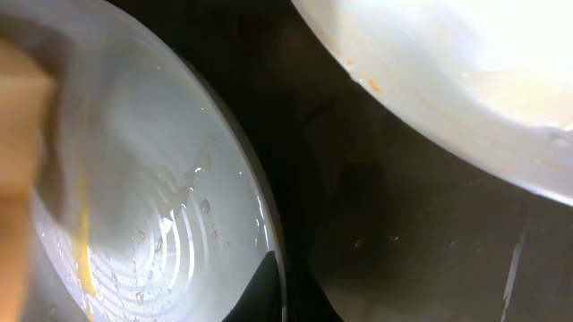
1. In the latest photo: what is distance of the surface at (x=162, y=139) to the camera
~11.8 cm
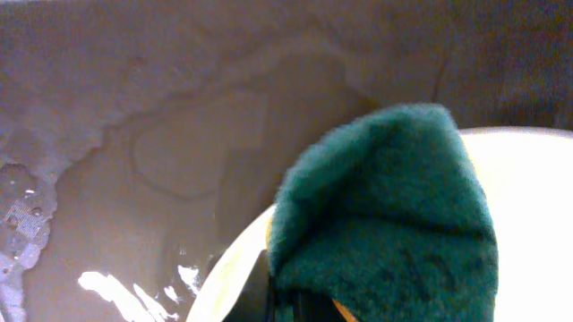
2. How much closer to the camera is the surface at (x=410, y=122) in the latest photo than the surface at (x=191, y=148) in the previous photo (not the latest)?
2.1 cm
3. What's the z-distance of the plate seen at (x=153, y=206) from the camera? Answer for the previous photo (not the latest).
~12.5 cm
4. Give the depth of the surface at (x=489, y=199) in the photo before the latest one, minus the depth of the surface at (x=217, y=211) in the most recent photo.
-3.0 cm
